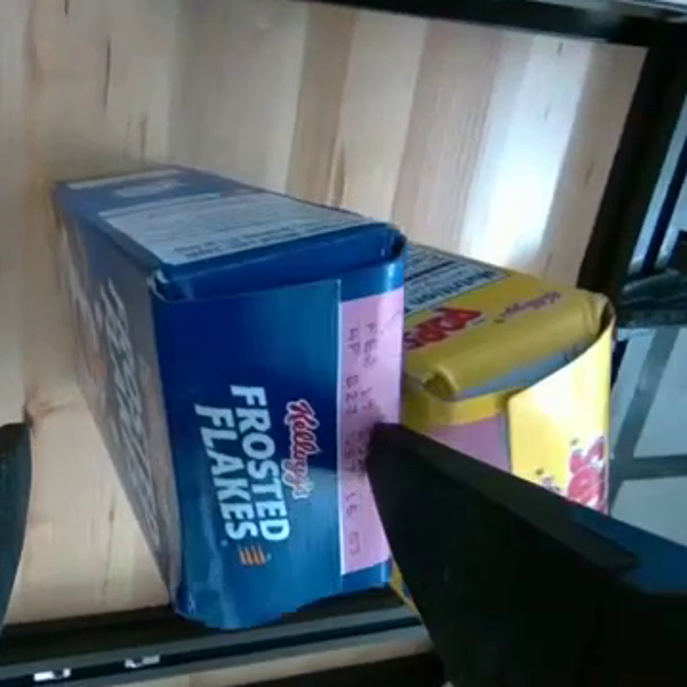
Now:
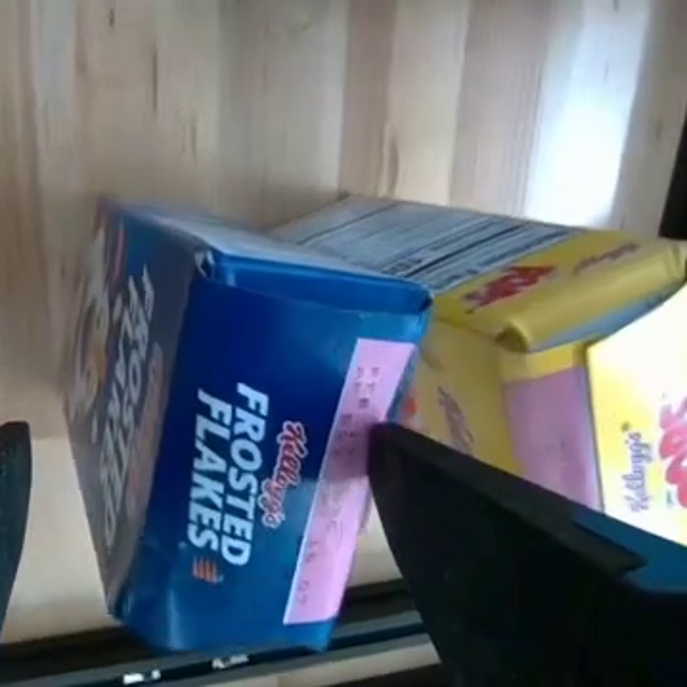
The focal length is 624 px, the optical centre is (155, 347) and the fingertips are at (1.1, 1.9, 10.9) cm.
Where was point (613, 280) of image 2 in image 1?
[534, 330]
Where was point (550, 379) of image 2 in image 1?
[473, 426]
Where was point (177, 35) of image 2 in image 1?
[131, 30]
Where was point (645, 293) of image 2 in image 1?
[563, 346]
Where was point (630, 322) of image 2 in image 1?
[547, 374]
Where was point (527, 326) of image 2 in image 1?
[453, 373]
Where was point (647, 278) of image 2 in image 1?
[566, 330]
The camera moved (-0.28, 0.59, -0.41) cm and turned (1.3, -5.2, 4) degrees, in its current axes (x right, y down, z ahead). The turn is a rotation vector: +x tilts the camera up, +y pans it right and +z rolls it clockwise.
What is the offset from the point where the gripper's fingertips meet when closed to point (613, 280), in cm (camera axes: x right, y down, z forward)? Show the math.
In image 1: (534, 330)
Lens distortion: small
Without the rotation = (534, 330) rotated by (-1.3, 5.2, -4) degrees = (614, 313)
Shift in y = 313 - 280 = 33 px
Pixels from centre = 313 - 347 = -34 px
Depth = (focal length * move down - pixels from centre * move ahead) / shift = (624 * 0.59 - (-34) * (-0.41)) / 33 = (368.16 - 13.94) / 33 = 354.22 / 33 = 10.7 cm
Right of the camera ~ 8.0 cm
Down from the camera ~ -1.2 cm
Offset = (right, down, depth) - fingertips = (8.0, -1.2, 10.7) - (1.1, 1.9, 10.9) = (6.9, -3.1, -0.2) cm
Between the fingers? no
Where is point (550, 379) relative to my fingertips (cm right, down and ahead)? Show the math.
In image 1: (473, 426)
Lens distortion: small
Without the rotation = (473, 426) rotated by (-1.3, 5.2, -4) degrees = (555, 419)
Shift in y = 419 - 379 = 40 px
Pixels from centre = 419 - 347 = 72 px
Depth = (focal length * move down - pixels from centre * move ahead) / shift = (624 * 0.59 - 72 * (-0.41)) / 40 = (368.16 - (-29.52)) / 40 = 397.68 / 40 = 9.9 cm
Right of the camera = (x - centre x) * depth / focal length = (550 - 155) * 9.9 / 624 = 6.3 cm
Down from the camera = (y - centre y) * depth / focal length = (379 - 347) * 9.9 / 624 = 0.5 cm
Offset = (right, down, depth) - fingertips = (6.3, 0.5, 9.9) - (1.1, 1.9, 10.9) = (5.2, -1.4, -1.0) cm
Between the fingers? no
